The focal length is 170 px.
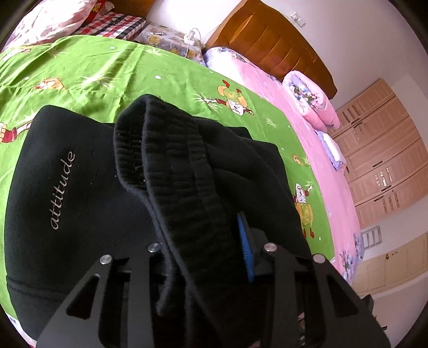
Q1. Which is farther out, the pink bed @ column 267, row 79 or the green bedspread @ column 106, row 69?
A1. The pink bed.

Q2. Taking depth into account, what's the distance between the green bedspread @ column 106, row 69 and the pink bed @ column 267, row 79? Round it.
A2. 1.29 m.

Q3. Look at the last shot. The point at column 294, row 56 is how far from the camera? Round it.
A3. 1.18 m.

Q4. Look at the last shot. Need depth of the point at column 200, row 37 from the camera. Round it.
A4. 1.06 m.

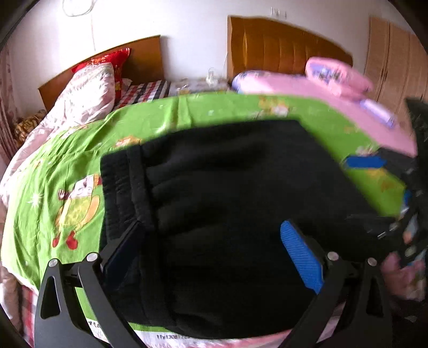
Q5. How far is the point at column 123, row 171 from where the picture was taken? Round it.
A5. 0.14 m.

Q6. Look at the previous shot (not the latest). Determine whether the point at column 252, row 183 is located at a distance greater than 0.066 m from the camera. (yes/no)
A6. Yes.

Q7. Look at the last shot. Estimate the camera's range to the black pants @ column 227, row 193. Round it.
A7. 0.14 m.

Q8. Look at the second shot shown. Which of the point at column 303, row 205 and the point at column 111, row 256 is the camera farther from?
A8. The point at column 303, row 205.

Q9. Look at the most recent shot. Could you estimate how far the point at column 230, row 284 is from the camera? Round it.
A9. 0.09 m.

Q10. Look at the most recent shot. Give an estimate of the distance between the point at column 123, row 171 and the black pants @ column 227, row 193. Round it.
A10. 0.10 m.

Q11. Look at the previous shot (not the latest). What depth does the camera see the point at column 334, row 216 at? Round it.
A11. 0.75 m.

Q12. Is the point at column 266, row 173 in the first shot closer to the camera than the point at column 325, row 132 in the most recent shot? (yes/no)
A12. Yes.

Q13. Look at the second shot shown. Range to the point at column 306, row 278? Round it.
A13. 0.06 m.

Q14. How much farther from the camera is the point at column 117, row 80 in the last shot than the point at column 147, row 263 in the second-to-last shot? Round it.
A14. 0.88 m.

